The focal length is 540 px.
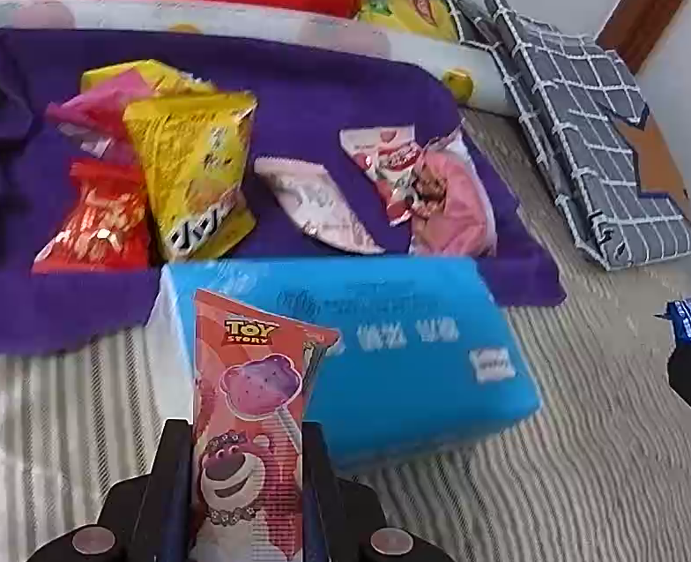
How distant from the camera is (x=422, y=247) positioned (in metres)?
0.32

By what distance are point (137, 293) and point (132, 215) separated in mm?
45

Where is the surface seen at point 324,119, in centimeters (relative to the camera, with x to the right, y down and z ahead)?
(-1.2, -11.5, 37.7)

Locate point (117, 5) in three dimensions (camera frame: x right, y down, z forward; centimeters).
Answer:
(-14.6, -19.0, 31.1)

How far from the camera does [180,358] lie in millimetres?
181

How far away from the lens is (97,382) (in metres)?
0.21

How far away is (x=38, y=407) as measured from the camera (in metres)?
0.20

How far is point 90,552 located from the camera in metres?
0.07

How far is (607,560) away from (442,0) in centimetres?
55.5

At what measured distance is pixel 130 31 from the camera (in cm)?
31.6

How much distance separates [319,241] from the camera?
30.2 centimetres

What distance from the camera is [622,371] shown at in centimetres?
36.9

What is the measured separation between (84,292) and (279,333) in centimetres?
11.1

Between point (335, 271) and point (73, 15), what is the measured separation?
25.4 cm

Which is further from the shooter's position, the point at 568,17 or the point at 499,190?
the point at 568,17

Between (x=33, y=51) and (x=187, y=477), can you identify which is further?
(x=33, y=51)

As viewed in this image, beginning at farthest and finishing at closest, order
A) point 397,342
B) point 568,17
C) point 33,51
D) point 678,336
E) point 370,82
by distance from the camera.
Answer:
point 568,17, point 370,82, point 33,51, point 397,342, point 678,336

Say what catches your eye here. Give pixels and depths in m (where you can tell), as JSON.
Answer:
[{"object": "folded checked cloth", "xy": [584, 123]}, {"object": "red packet", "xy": [99, 228], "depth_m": 0.227}, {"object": "purple towel", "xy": [320, 87], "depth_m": 0.396}, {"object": "blue tissue pack", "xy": [408, 370], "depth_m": 0.209}, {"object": "tall pink Lotso candy packet", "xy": [244, 493], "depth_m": 0.095}, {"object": "yellow bag", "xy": [197, 176], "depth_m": 0.226}]
